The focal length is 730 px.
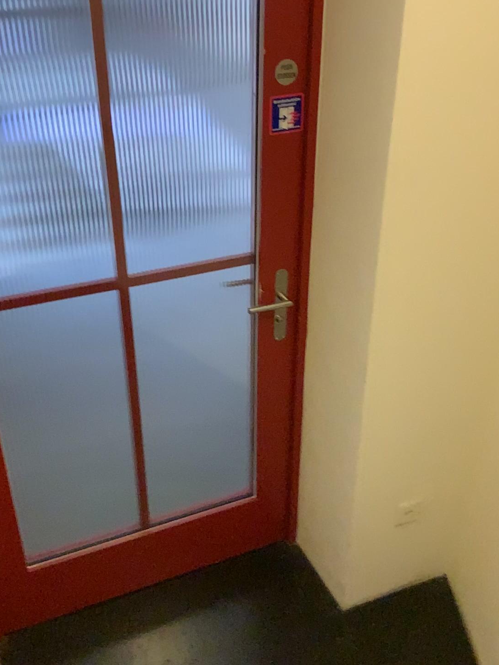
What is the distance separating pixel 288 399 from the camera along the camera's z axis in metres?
2.27

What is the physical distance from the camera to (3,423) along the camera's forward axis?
123 inches

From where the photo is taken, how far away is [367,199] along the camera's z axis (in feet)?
5.63

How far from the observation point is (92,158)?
3528mm

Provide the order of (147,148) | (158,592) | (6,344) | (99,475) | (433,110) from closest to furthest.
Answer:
(433,110) < (158,592) < (99,475) < (147,148) < (6,344)

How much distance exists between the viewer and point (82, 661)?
219cm

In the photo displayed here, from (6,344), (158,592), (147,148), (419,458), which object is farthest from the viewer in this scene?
(6,344)

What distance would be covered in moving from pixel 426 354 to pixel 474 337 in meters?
0.14

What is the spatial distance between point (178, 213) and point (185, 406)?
863 millimetres

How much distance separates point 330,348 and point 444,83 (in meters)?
0.75

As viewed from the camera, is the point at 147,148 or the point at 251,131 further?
the point at 147,148

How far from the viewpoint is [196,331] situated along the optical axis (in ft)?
11.2

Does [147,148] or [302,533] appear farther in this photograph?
[147,148]

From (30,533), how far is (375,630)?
1.21 meters

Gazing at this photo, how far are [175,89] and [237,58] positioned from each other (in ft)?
1.15

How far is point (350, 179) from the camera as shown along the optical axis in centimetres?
174

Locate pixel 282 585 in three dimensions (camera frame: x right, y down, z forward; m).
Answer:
(0.11, 0.84, 2.43)

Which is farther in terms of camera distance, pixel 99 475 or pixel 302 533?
pixel 99 475

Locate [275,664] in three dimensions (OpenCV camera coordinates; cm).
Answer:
(8, 98, 218)

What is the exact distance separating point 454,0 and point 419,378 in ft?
3.11

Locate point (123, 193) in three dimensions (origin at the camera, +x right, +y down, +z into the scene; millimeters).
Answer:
(-573, -635, 3305)

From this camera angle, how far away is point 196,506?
2.45m

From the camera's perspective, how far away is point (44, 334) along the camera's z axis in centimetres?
376
